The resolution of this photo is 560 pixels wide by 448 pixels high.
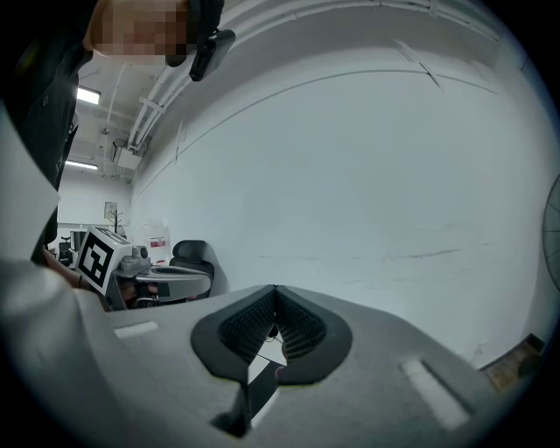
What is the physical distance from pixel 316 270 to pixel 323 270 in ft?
0.107

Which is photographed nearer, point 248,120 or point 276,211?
point 276,211

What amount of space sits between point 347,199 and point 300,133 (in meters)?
0.432

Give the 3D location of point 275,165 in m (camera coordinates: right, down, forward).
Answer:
(-0.002, -0.310, 0.690)

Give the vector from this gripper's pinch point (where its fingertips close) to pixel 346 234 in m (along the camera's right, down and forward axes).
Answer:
(0.312, 0.001, 0.425)

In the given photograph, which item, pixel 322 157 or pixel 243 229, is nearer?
pixel 322 157

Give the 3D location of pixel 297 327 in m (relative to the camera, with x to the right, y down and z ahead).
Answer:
(0.015, 0.071, 0.075)

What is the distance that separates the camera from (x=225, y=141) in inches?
34.84

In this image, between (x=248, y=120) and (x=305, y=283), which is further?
(x=248, y=120)

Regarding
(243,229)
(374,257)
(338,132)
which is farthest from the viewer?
(243,229)

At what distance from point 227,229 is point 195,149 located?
0.939 metres

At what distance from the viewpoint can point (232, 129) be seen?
860mm

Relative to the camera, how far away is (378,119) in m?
0.447

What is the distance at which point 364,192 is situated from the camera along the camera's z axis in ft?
1.633

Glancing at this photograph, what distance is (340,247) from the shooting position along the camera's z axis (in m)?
0.539

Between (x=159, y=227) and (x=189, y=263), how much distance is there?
2.548 ft

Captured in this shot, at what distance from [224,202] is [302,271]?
65.1 cm

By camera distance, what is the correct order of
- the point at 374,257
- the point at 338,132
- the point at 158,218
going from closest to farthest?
the point at 374,257 → the point at 338,132 → the point at 158,218

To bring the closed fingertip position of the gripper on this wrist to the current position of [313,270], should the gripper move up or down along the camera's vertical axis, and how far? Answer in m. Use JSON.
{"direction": "down", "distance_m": 0.174}

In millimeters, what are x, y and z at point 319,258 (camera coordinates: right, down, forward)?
(203, 166, 579)

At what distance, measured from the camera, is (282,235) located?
66.6 centimetres

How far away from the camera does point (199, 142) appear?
3.514ft

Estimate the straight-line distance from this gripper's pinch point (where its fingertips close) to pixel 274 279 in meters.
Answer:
0.626

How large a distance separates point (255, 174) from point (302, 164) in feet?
0.909

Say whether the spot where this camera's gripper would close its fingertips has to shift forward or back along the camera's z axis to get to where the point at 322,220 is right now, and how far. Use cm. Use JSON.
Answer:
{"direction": "forward", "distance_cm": 47.2}

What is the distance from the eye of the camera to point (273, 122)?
703mm

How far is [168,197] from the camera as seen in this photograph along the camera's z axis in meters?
1.330
